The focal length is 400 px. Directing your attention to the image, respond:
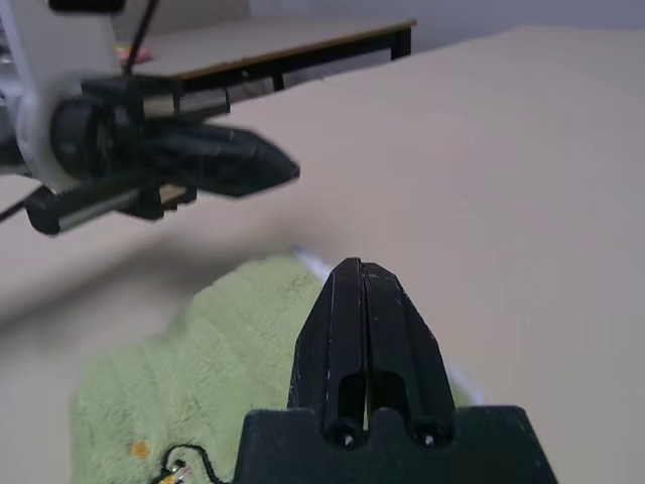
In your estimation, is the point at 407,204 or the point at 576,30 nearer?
the point at 407,204

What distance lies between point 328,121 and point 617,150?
32.8 centimetres

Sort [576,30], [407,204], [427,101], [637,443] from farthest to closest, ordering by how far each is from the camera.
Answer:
1. [576,30]
2. [427,101]
3. [407,204]
4. [637,443]

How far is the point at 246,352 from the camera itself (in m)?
0.19

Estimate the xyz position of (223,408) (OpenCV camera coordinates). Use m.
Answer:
(-0.041, 0.073, 0.172)

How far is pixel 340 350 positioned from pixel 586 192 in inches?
12.95

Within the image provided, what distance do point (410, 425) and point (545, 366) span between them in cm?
15.9

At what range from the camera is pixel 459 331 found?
0.21 meters

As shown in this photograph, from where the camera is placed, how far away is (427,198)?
33.6cm

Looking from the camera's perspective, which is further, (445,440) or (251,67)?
(251,67)

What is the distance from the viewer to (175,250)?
304 millimetres

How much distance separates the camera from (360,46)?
50.81 inches

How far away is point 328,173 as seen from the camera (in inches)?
15.54

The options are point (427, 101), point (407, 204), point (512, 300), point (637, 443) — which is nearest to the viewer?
point (637, 443)

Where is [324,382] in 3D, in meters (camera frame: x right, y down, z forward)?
(0.001, 0.027, 0.076)

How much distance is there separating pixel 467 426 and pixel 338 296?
4.4cm

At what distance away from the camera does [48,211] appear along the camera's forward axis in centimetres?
16.9

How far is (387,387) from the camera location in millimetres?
79

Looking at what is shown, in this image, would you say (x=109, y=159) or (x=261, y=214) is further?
(x=261, y=214)

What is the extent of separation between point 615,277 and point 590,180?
5.31 inches

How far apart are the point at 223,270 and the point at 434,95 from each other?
0.47 metres

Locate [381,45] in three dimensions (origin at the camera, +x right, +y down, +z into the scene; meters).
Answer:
(0.222, -0.668, 1.332)

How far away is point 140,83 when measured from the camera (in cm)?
18.7
